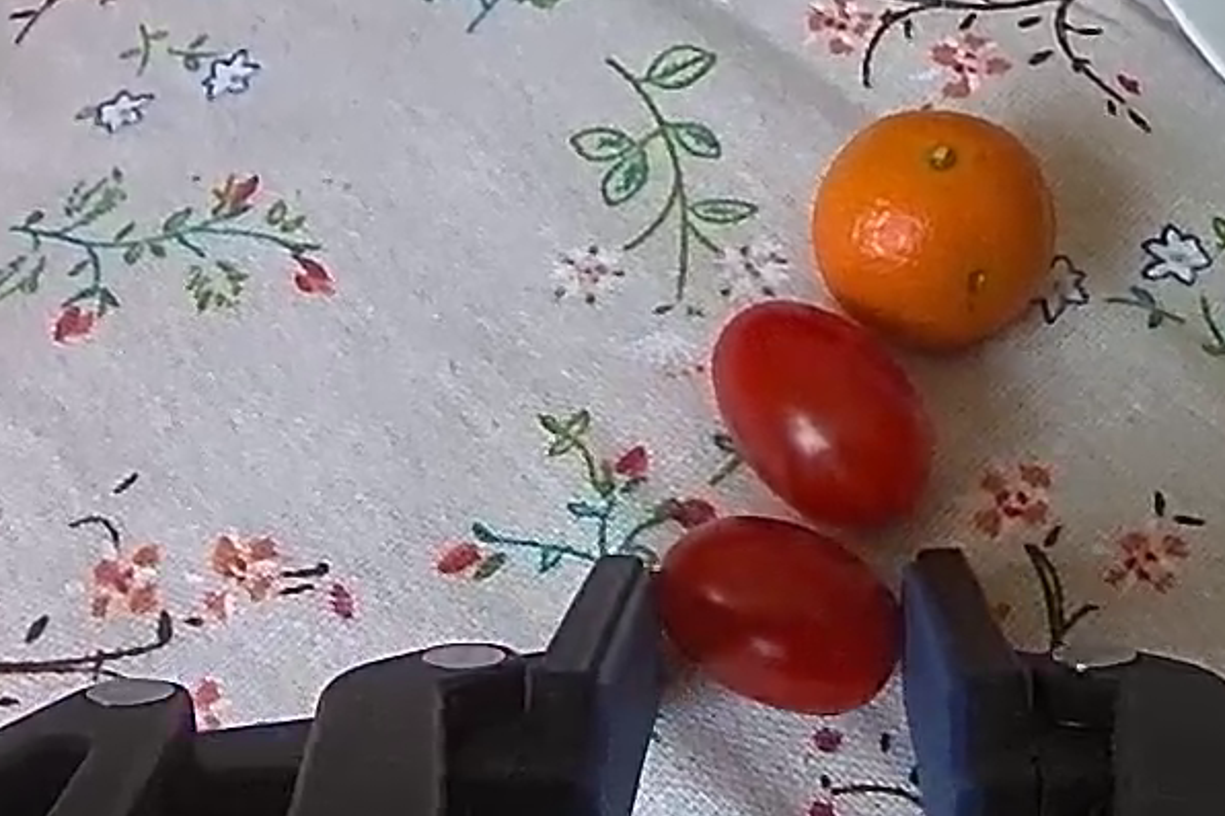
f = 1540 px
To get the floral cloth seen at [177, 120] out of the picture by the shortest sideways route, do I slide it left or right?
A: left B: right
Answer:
A: left
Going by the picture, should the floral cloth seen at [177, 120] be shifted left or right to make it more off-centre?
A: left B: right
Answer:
A: left
